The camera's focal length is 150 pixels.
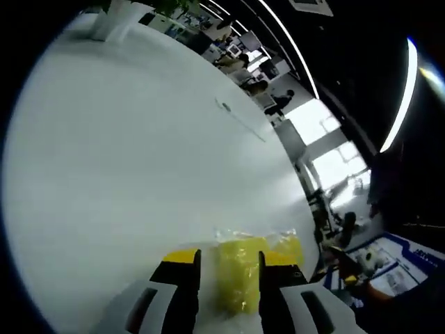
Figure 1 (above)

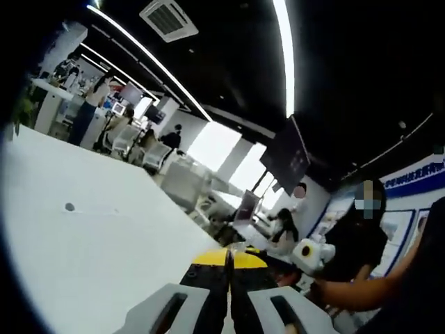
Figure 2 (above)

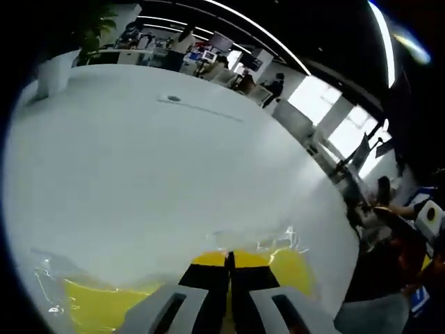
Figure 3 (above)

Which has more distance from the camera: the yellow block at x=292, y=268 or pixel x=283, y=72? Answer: Pixel x=283, y=72.
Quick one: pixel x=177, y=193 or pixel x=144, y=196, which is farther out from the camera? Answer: Pixel x=177, y=193.
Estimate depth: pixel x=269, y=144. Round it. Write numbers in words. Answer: Seventeen inches.
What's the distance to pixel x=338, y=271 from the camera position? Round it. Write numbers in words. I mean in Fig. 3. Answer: Eight inches.
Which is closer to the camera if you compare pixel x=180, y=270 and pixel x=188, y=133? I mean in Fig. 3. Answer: Pixel x=180, y=270.
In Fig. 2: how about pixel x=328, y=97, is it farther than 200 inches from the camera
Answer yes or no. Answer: No.
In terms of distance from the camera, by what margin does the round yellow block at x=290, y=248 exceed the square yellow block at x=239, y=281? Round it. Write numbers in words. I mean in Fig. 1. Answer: Five inches.
